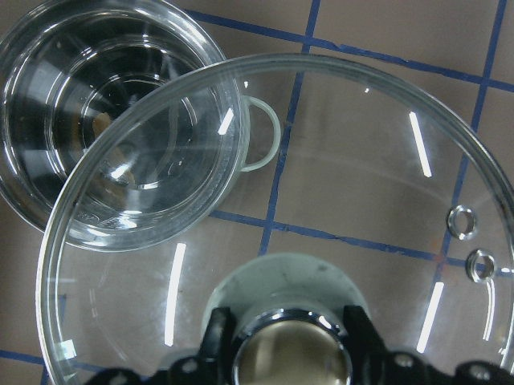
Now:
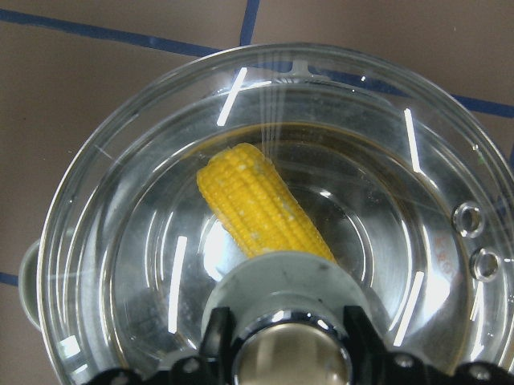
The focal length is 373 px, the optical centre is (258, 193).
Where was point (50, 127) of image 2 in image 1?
out of view
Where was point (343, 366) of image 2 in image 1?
moved
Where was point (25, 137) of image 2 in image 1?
out of view
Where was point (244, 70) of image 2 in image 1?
out of view
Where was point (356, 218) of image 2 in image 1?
[186, 98]
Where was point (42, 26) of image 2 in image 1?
out of view
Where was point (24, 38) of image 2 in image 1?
out of view
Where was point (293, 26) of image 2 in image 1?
out of view
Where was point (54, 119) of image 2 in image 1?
out of view
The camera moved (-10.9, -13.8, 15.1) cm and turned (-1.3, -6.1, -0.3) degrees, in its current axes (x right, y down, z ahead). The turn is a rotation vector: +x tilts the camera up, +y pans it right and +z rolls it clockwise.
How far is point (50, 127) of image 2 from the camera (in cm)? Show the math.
Same point in image 1: out of view, so can't triangulate
Estimated depth: about 32.6 cm
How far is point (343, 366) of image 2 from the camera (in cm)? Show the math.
Same point in image 1: it moved, so can't triangulate
Estimated depth: about 12.5 cm
